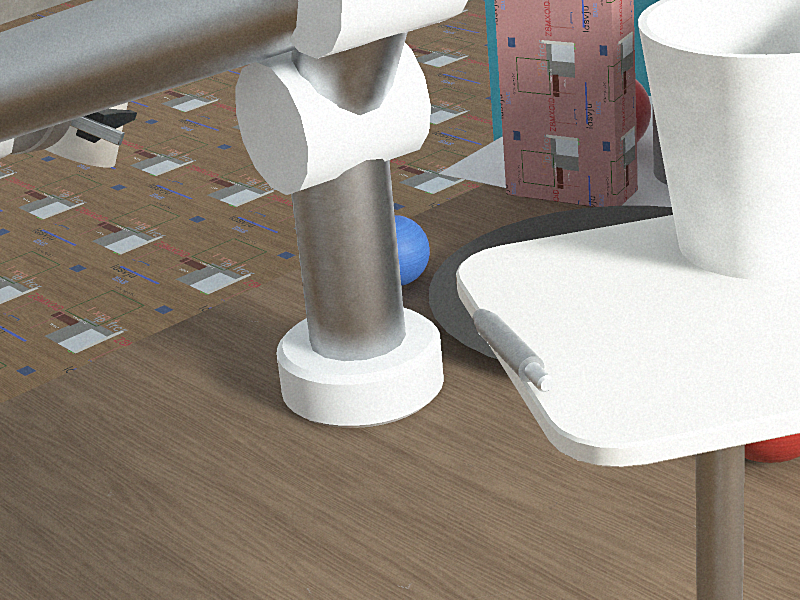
Depth reading at the plug located at (512, 349)? Answer in a sentence.
From the viewpoint of this photo, the plug located at (512, 349) is 0.494 m away.
how far away is the surface at (131, 273) from the camera in this shot
Tell me briefly.
The surface at (131, 273) sits 3.033 m from the camera.
How much distance lies between the surface at (131, 273) and the plug located at (512, 349), point to point? Answer in a sentence.
The straight-line distance between the surface at (131, 273) and the plug located at (512, 349) is 2.596 m.
depth of the surface at (335, 13)
Answer in a sentence.
Looking through the camera, the surface at (335, 13) is about 0.777 m away.
Which of the surface at (351, 202) and the surface at (782, 316) is the camera farther from? Answer in a sentence.
Of the surface at (351, 202) and the surface at (782, 316), the one farther from the camera is the surface at (351, 202).
